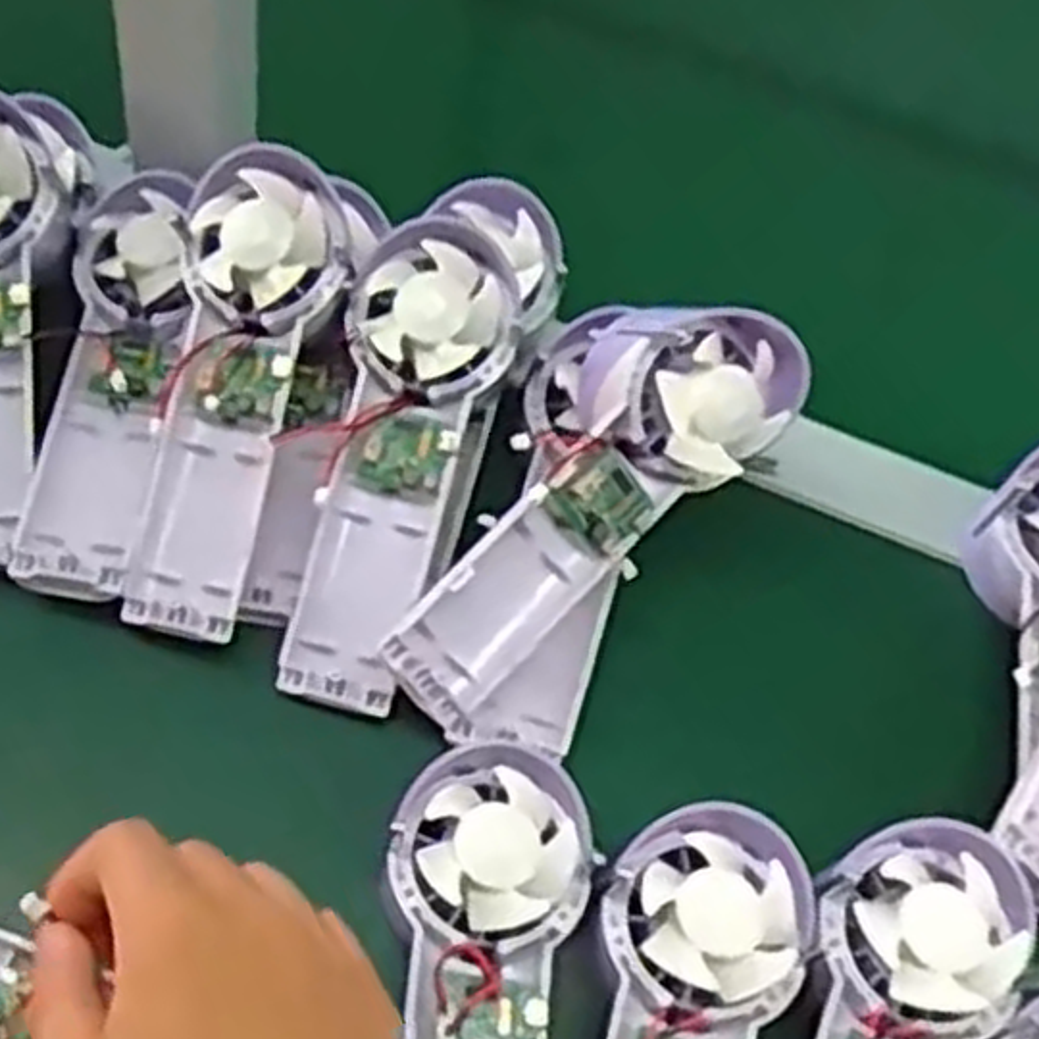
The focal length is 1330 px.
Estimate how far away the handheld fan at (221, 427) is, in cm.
48.8
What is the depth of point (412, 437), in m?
0.465
